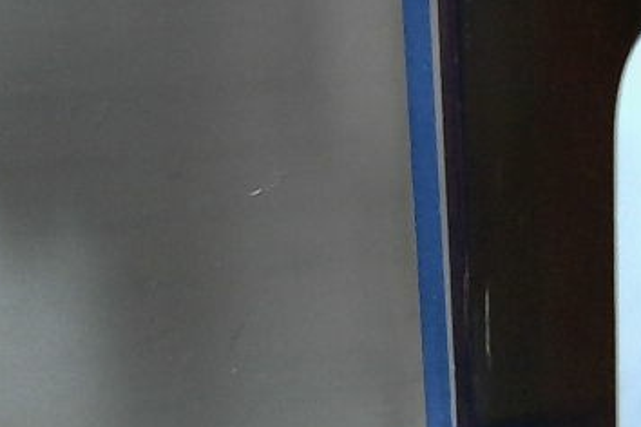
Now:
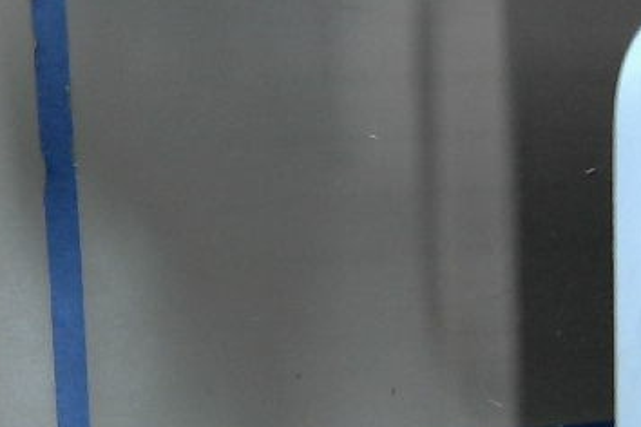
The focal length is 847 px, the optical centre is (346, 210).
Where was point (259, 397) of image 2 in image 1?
out of view
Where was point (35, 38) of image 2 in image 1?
out of view
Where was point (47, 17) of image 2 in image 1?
out of view
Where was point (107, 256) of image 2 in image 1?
out of view
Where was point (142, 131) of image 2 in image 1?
out of view
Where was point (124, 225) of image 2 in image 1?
out of view
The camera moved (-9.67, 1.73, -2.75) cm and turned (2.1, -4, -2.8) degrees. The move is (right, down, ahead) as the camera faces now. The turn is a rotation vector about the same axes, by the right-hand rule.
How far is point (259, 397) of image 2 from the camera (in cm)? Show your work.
Same point in image 1: out of view, so can't triangulate
Depth: about 28.8 cm
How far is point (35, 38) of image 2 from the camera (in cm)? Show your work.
Same point in image 1: out of view, so can't triangulate
Depth: about 26.1 cm
